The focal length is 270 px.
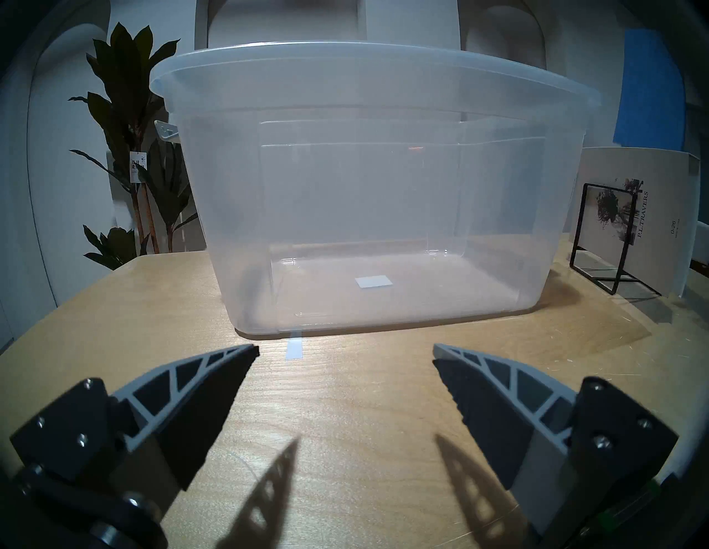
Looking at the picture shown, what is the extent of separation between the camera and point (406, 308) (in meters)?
0.260

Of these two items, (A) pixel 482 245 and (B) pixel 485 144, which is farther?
(A) pixel 482 245

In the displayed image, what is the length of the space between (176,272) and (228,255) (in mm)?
282

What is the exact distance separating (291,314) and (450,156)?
191 mm

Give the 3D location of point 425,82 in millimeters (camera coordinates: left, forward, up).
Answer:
(-52, 169, 130)

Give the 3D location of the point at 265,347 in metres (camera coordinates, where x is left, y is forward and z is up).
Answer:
(0.076, 0.240, -0.067)

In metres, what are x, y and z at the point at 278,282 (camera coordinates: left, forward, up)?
(0.061, 0.232, -0.009)

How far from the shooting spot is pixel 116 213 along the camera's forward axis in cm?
113.4

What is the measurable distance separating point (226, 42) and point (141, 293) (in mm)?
1477

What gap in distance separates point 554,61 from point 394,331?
2.194 m

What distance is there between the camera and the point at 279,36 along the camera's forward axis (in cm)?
118.8

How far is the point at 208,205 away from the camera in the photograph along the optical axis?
0.651ft

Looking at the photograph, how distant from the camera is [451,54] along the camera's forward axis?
15.7 centimetres

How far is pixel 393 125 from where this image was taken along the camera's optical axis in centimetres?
18.7

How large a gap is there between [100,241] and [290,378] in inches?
49.32

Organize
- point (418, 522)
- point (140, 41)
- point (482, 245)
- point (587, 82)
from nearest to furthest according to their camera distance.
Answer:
point (418, 522) < point (482, 245) < point (140, 41) < point (587, 82)

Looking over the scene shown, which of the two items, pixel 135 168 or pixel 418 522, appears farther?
pixel 135 168

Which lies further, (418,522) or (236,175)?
(236,175)

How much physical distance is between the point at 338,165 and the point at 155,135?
1.361m

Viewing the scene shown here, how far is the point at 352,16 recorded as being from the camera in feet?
3.938

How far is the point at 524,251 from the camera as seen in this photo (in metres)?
0.250

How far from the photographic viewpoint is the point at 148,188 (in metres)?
1.033

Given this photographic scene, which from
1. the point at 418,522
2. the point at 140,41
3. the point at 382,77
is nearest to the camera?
the point at 418,522
